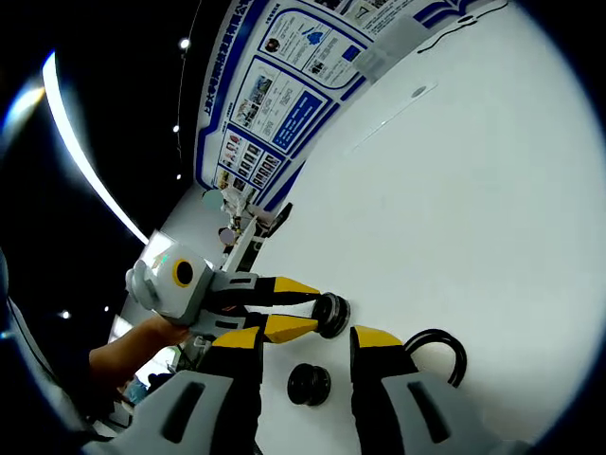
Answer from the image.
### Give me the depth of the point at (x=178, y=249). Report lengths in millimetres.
Roughly 172 millimetres from the viewpoint.

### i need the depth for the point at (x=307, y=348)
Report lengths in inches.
Depth: 7.6 inches.

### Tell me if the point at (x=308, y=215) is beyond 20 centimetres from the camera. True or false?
true

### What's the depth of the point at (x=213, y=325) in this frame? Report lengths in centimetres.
Depth: 16.8 centimetres.

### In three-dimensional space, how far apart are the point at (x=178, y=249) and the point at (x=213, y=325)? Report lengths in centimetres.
I'd say 8.3 centimetres.

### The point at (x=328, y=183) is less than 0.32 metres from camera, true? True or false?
false

